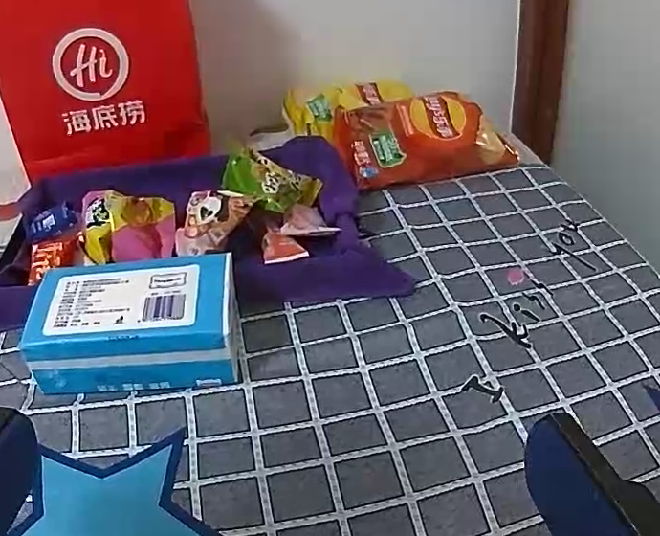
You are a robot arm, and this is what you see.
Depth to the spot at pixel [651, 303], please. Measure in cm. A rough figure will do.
around 45 centimetres
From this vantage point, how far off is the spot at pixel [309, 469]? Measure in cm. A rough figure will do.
around 36 centimetres
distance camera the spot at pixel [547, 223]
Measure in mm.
around 561 millimetres
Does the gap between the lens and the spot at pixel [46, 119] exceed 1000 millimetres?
nope
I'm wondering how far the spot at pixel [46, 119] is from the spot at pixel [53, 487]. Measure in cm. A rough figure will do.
around 42 centimetres
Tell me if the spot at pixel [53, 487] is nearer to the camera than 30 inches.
yep
